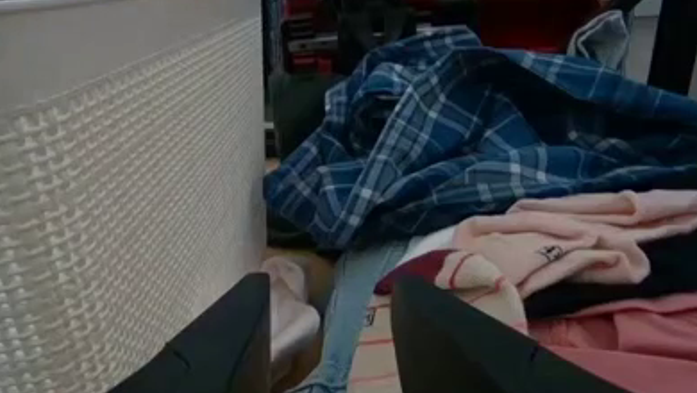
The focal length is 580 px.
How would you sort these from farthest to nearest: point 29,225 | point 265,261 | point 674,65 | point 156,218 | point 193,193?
point 674,65 → point 265,261 → point 193,193 → point 156,218 → point 29,225

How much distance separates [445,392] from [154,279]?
0.15m

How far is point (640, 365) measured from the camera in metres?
0.19

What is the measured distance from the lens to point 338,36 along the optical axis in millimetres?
561

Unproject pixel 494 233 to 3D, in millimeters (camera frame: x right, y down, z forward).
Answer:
(60, 15, 252)

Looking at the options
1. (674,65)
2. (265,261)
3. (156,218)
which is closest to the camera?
(156,218)

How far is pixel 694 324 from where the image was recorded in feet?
0.66

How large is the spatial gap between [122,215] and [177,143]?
0.193 feet

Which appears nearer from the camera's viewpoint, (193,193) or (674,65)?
(193,193)

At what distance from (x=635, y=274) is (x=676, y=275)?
16 millimetres

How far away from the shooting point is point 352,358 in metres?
0.25

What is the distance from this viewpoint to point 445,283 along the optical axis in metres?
0.23

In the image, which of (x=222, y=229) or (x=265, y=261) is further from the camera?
(x=265, y=261)

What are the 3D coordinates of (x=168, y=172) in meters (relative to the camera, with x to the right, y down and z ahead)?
(-0.070, -0.009, 0.218)

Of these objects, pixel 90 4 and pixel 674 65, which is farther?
pixel 674 65

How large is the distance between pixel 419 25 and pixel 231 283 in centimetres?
33.9

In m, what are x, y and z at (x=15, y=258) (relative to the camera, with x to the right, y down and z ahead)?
(-0.084, 0.016, 0.137)

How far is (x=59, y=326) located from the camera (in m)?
0.15

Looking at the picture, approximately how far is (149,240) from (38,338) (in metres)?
0.06

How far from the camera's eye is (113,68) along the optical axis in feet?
0.54

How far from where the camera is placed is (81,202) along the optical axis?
151 mm

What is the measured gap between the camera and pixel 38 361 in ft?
0.49

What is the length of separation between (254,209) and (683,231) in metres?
0.27
